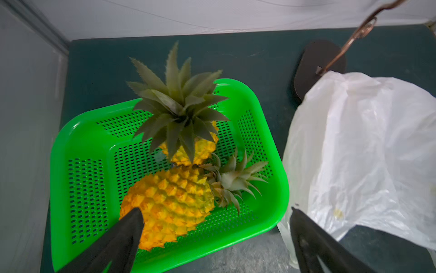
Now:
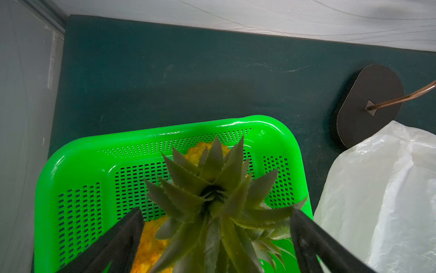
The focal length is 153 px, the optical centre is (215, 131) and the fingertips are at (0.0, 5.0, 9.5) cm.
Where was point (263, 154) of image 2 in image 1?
[237, 118]
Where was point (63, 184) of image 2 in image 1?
[72, 153]
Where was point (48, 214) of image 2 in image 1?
[61, 171]
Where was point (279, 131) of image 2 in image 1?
[239, 89]
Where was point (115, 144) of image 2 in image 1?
[112, 115]
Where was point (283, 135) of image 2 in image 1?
[243, 90]
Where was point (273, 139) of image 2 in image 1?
[238, 98]
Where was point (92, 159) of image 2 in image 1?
[94, 132]
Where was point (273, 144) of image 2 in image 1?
[239, 103]
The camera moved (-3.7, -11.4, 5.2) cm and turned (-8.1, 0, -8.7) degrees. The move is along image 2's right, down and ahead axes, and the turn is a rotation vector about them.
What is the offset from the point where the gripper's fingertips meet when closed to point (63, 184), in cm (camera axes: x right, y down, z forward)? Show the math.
Same point in image 1: (72, 153)
Lens distortion: small
With the camera's turn undone = (72, 153) rotated by (8.1, 0, 8.7) degrees = (72, 109)
Disparity in y = 109 - 184 = -75 px
Pixels from centre = 109 - 131 = -22 px
Depth = (focal length × move down - pixels from centre × move ahead) / disparity = (153 × (-11.4) - (-22) × 5.2) / (-75) = (-1744.2 - (-114.4)) / (-75) = -1629.8 / (-75) = 21.7 cm
Right of the camera ≈ -21.6 cm
Down from the camera ≈ 7.1 cm
From the fingertips = (right, down, depth) - fingertips = (-21.6, 7.1, 21.7) - (0.0, 5.0, 9.5) = (-21.6, 2.1, 12.2) cm
Between the fingers? no
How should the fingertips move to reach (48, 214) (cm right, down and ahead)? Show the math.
Same point in image 1: (61, 171)
Lens distortion: small
With the camera's turn undone = (61, 171) rotated by (8.1, 0, 8.7) degrees = (61, 126)
Disparity in y = 126 - 214 = -88 px
Pixels from centre = 126 - 131 = -5 px
Depth = (focal length × move down - pixels from centre × move ahead) / disparity = (153 × (-11.4) - (-5) × 5.2) / (-88) = (-1744.2 - (-26)) / (-88) = -1718.2 / (-88) = 19.5 cm
Right of the camera ≈ -21.3 cm
Down from the camera ≈ 10.0 cm
From the fingertips = (right, down, depth) - fingertips = (-21.3, 10.0, 19.5) - (0.0, 5.0, 9.5) = (-21.3, 5.0, 10.0) cm
Between the fingers? no
